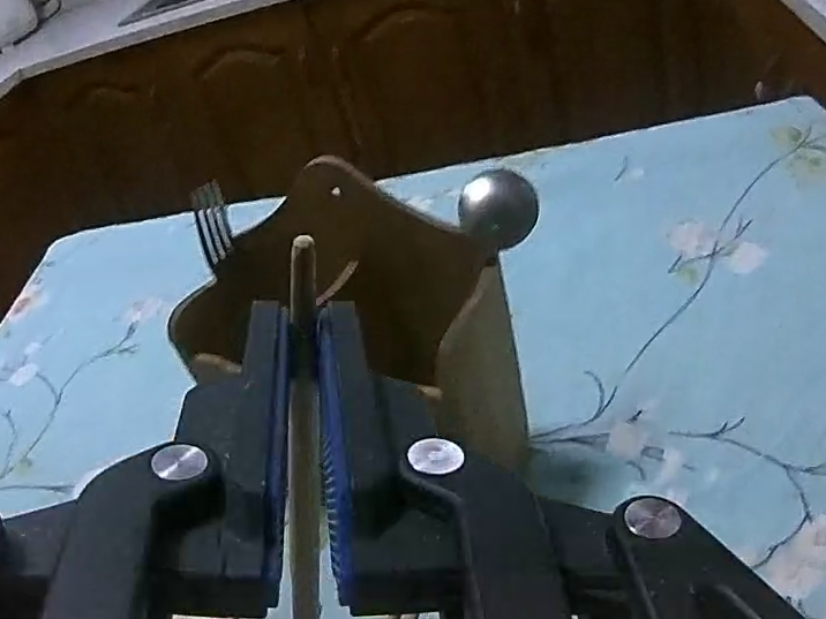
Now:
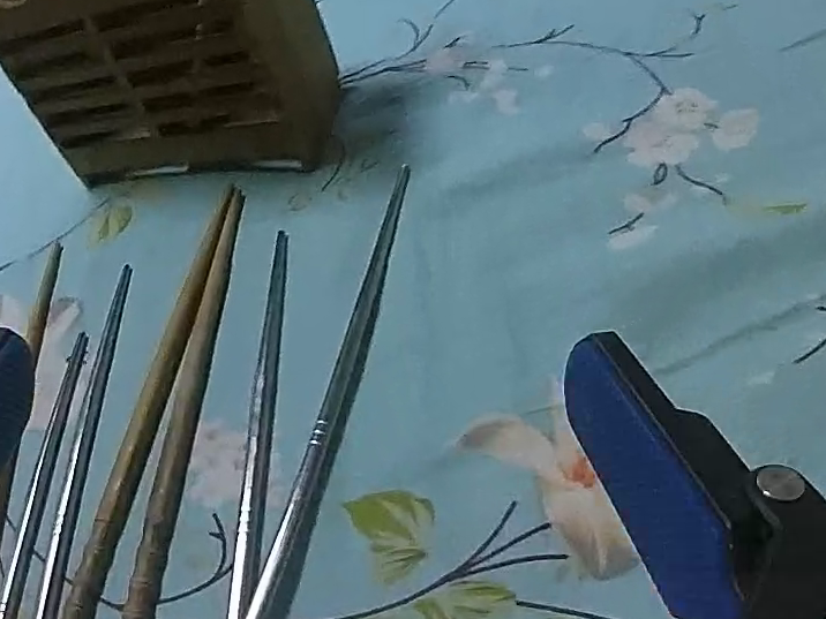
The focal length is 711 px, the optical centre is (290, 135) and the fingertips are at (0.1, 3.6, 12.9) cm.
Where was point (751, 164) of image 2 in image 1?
out of view
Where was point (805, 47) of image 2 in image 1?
out of view
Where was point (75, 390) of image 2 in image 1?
out of view
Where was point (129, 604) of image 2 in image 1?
out of view
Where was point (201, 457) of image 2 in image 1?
out of view
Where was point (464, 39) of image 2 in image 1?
[645, 414]
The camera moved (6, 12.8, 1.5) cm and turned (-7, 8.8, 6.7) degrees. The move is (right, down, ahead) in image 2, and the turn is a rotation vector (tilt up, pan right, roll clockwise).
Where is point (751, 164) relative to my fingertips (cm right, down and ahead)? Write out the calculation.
Same point in image 1: out of view, so can't triangulate
Estimated depth ≈ 20.5 cm
Right of the camera ≈ 15.7 cm
Down from the camera ≈ 1.0 cm
Offset = (right, down, depth) - fingertips = (15.7, 1.0, 20.5) - (0.1, 3.6, 12.9) = (15.6, -2.6, 7.6) cm
Between the fingers? no
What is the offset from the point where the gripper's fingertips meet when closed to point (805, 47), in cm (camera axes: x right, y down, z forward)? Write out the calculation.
Same point in image 1: out of view, so can't triangulate
Estimated depth ≈ 23.4 cm
Right of the camera ≈ 21.2 cm
Down from the camera ≈ -3.6 cm
Offset = (right, down, depth) - fingertips = (21.2, -3.6, 23.4) - (0.1, 3.6, 12.9) = (21.1, -7.2, 10.5) cm
Between the fingers? no
